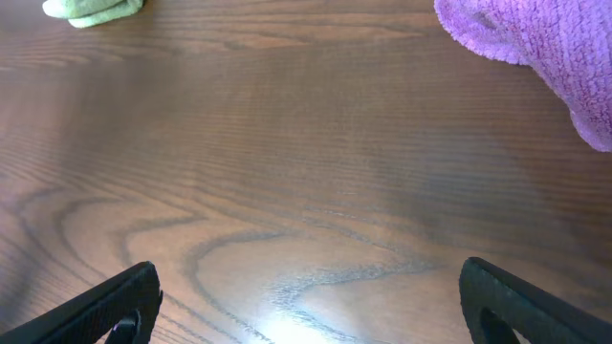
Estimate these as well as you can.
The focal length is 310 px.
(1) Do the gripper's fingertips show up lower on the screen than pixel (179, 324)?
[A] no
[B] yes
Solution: [A] no
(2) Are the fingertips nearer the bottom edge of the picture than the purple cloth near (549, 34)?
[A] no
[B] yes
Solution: [B] yes
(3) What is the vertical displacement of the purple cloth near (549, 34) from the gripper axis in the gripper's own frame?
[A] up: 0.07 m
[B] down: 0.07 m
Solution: [A] up: 0.07 m
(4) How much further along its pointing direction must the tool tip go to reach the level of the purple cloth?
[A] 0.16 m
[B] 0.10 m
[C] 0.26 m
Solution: [B] 0.10 m
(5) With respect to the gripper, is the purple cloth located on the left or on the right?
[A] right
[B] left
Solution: [A] right
